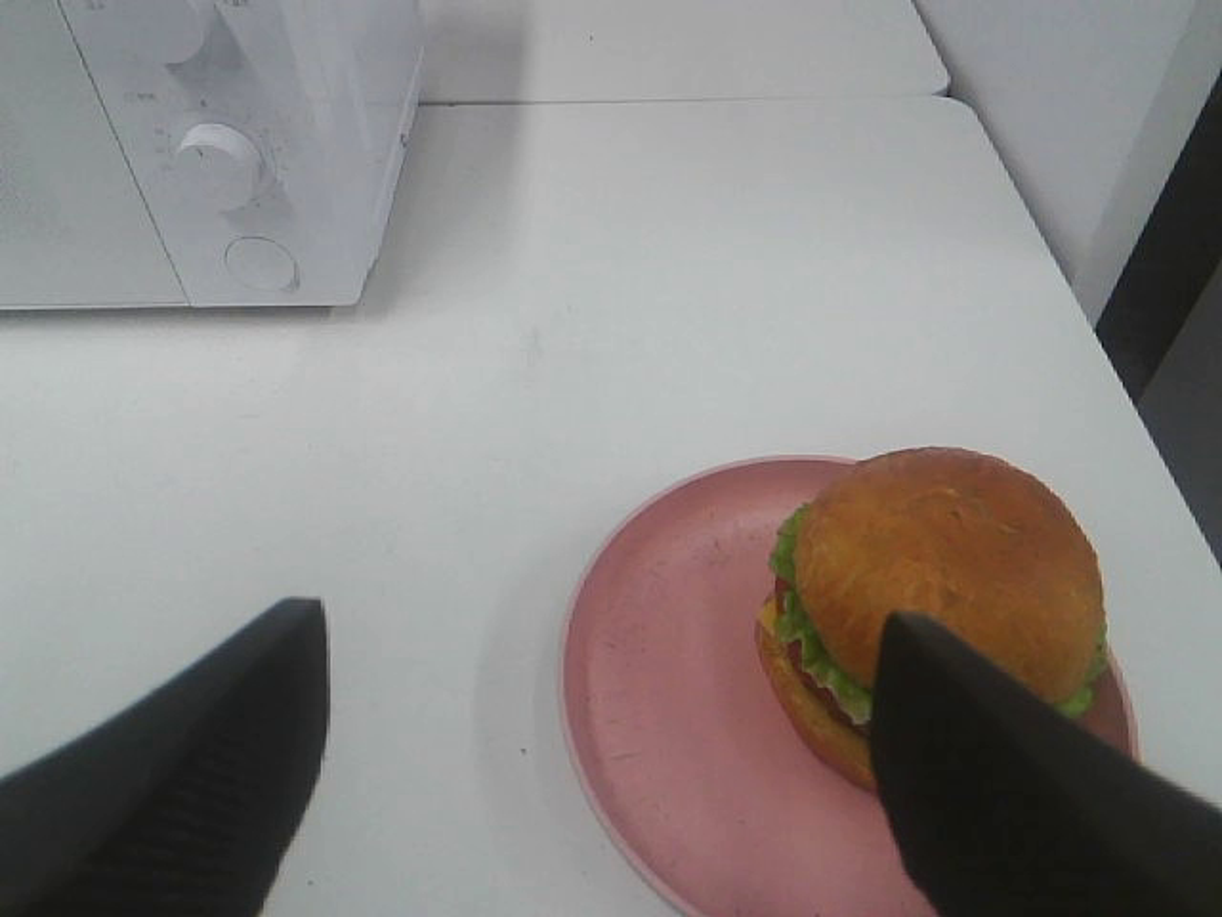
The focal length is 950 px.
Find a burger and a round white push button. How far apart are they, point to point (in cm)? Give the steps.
Burger: pixel (951, 535), depth ≈ 29.9 cm
Round white push button: pixel (260, 262), depth ≈ 50.3 cm
Gap across the image ≈ 31.3 cm
Depth gap = 50.3 - 29.9 = 20.4 cm
Distance = sqrt(gap across the image^2 + depth gap^2) = sqrt(31.3^2 + 20.4^2) = 37.4 cm
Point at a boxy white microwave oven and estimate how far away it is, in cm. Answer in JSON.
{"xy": [201, 151], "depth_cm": 43.7}
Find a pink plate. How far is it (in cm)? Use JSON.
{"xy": [715, 801], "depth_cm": 34.9}
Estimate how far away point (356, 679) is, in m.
0.387
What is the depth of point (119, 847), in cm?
7.0
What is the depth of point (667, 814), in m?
0.346
